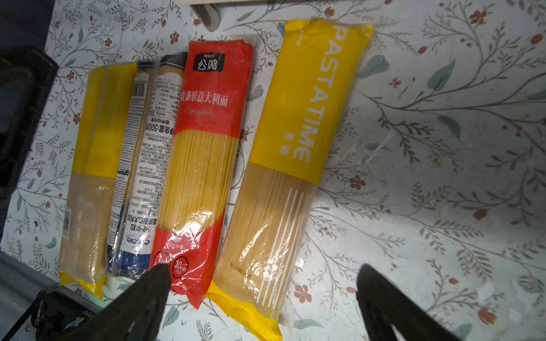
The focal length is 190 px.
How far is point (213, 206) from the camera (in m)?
0.212
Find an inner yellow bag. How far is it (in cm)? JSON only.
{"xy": [295, 132], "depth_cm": 18.5}
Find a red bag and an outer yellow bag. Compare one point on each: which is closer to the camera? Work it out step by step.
Red bag: pixel (204, 148), depth ~ 21.5 cm
Outer yellow bag: pixel (94, 148), depth ~ 25.5 cm
Compare the depths: 21.5 < 25.5
Closer to the camera: red bag
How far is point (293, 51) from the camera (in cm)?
19.7
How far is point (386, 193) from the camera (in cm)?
18.8
